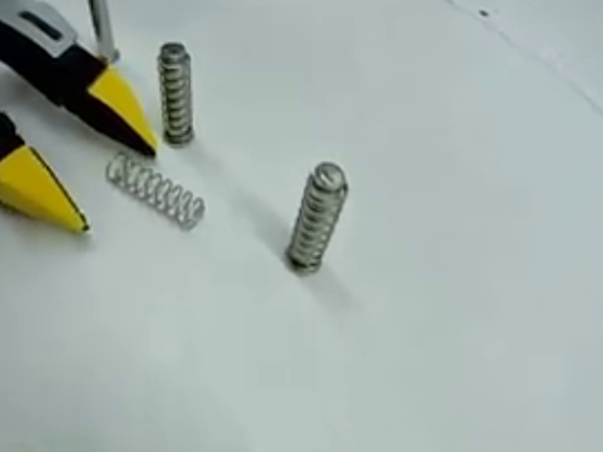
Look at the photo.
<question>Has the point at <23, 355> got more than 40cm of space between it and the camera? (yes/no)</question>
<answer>No</answer>
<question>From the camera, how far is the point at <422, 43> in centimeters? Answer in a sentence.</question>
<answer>The point at <422, 43> appears at a camera distance of 36cm.</answer>
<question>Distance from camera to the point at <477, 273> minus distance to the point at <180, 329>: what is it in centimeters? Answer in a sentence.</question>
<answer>The front-to-back separation from the point at <180, 329> back to the point at <477, 273> is 4cm.</answer>
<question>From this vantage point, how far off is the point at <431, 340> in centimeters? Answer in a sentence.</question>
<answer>The z-distance from the camera to the point at <431, 340> is 20cm.</answer>
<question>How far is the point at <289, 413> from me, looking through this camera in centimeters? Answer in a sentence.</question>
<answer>The camera sees the point at <289, 413> at a depth of 17cm.</answer>
